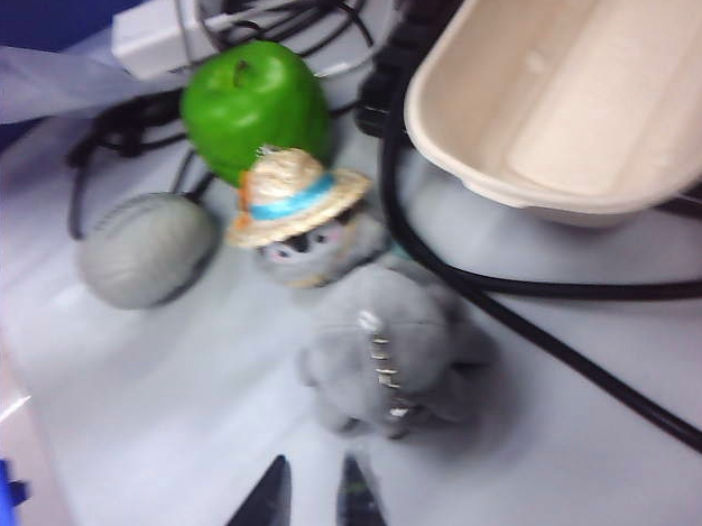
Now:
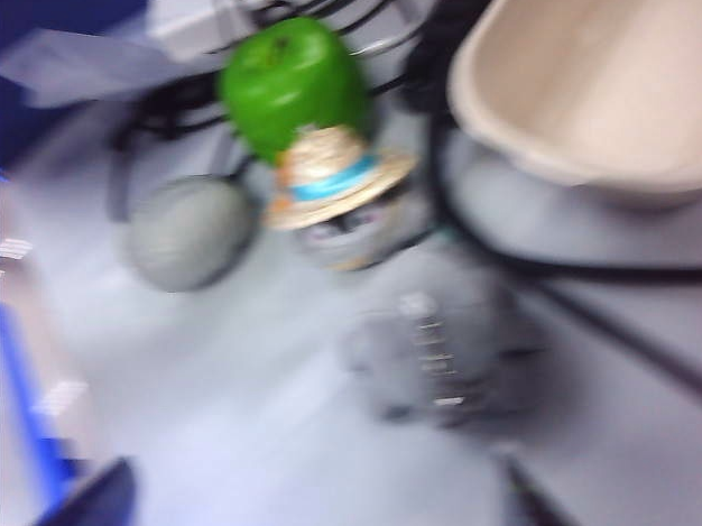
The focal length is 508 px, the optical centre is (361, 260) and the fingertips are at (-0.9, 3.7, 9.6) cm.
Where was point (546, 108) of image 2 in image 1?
[492, 132]
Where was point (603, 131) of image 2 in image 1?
[546, 155]
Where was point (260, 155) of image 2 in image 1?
[221, 174]
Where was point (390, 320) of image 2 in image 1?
[345, 335]
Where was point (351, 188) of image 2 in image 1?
[310, 208]
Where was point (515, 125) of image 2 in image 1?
[462, 148]
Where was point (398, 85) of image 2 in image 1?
[360, 107]
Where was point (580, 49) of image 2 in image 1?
[527, 75]
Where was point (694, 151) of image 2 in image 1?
[631, 174]
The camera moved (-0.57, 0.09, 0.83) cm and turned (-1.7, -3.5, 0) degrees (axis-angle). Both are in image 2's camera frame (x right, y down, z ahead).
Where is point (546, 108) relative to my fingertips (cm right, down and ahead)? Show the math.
In image 1: (492, 132)
Lens distortion: small
Without the rotation = (492, 132) rotated by (1.7, 3.5, 0) degrees = (527, 113)
Disparity in x = 527 − 546 = -19 px
Pixels from centre = 527 − 361 = 166 px
Depth = (focal length × move right − pixels from centre × move ahead) / disparity = (508 × (-0.57) − 166 × 0.83) / (-19) = (-289.56 − 137.78) / (-19) = -427.34 / (-19) = 22.5 cm
Right of the camera = (x − centre x) × depth / focal length = (546 − 361) × 22.5 / 508 = 8.2 cm
Down from the camera = (y − centre y) × depth / focal length = (108 − 260) × 22.5 / 508 = -6.7 cm
Offset = (right, down, depth) − fingertips = (8.2, -6.7, 22.5) − (-0.9, 3.7, 9.6) = (9.1, -10.4, 12.9) cm
Would the fingertips close on that exact spot? no
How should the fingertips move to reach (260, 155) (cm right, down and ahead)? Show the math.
In image 1: (221, 174)
Lens distortion: small
Without the rotation = (221, 174) rotated by (1.7, 3.5, 0) degrees = (253, 160)
Disparity in x = 253 − 260 = -7 px, too small to triangulate
Depth ≈ 27.2 cm
Right of the camera = (x − centre x) × depth / focal length = (260 − 361) × 27.2 / 508 = -5.4 cm
Down from the camera = (y − centre y) × depth / focal length = (155 − 260) × 27.2 / 508 = -5.6 cm
Offset = (right, down, depth) − fingertips = (-5.4, -5.6, 27.2) − (-0.9, 3.7, 9.6) = (-4.5, -9.3, 17.6) cm
Would the fingertips close on that exact spot? no
